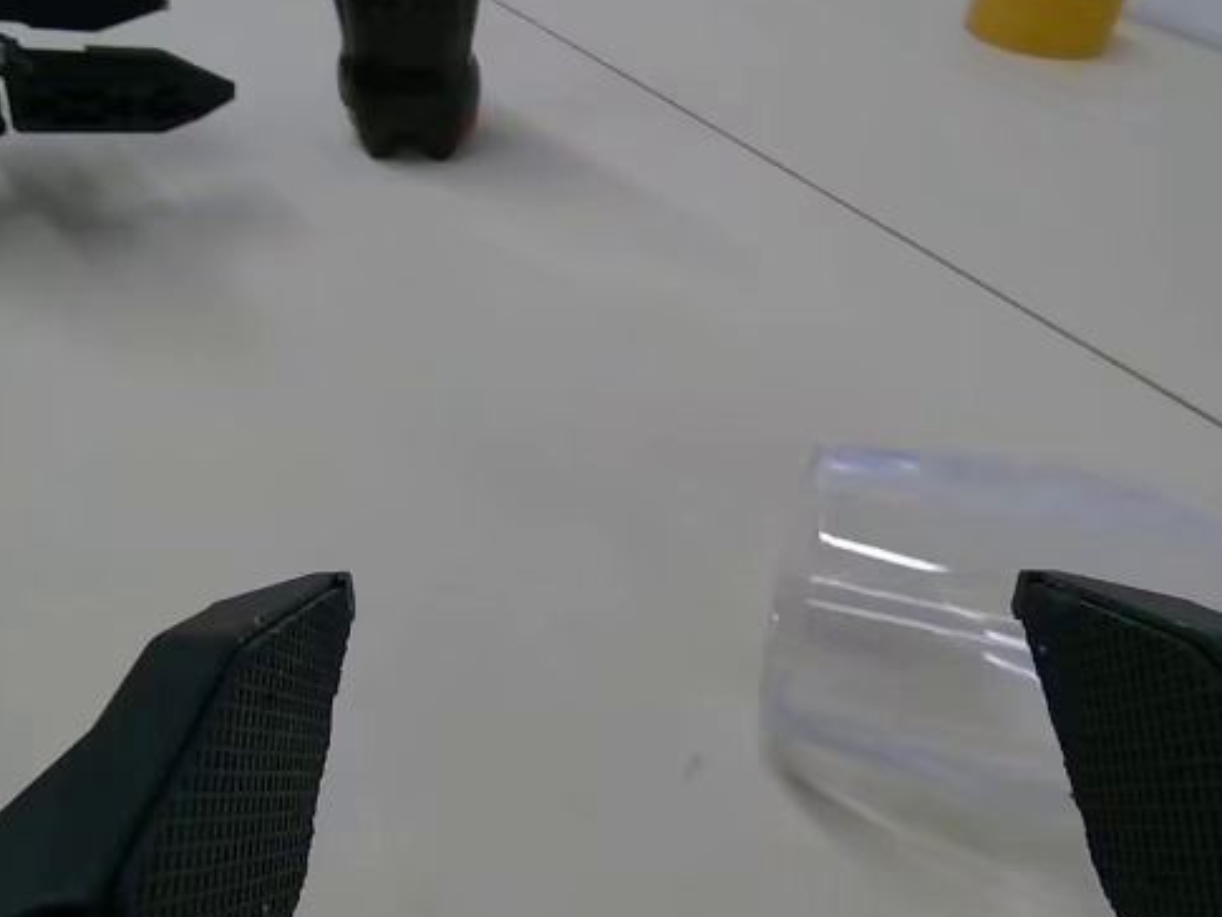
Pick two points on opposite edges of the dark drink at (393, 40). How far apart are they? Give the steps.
Real size ≈ 5.2 cm
Edges: (343, 40), (472, 40)
Size in pixels = 472 − 343 = 129 px
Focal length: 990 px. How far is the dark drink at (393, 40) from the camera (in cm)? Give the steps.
Depth = focal length × real size ÷ size in pixels = 990 × 5.2 ÷ 129 = 39.9 cm
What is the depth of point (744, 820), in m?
0.216
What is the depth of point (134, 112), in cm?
36.6
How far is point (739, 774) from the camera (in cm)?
22.4
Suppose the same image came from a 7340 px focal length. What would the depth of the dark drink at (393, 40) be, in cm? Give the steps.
Depth = focal length × real size ÷ size in pixels = 7340 × 5.2 ÷ 129 = 295.9 cm
